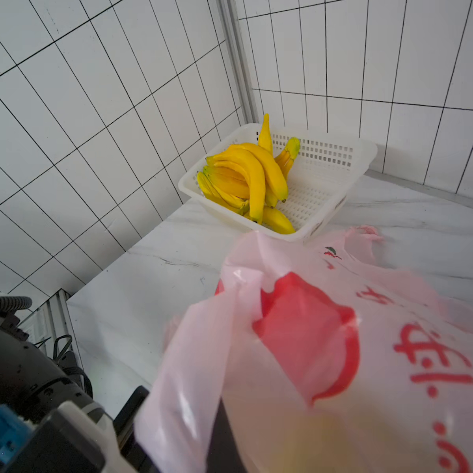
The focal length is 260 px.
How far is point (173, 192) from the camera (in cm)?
79.7
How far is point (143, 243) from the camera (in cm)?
71.4
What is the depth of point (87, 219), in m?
0.69
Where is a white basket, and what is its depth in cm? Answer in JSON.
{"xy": [335, 156], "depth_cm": 54.5}
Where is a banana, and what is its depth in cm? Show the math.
Position in the image: (275, 178)
Opposite edges: (242, 144), (288, 189)
Size in pixels = √((288 - 242)² + (189 - 144)²) = 64 px
Actual size ≈ 14.6 cm
Depth = focal length · actual size / size in pixels = 260 · 14.6 / 64 = 59.3 cm
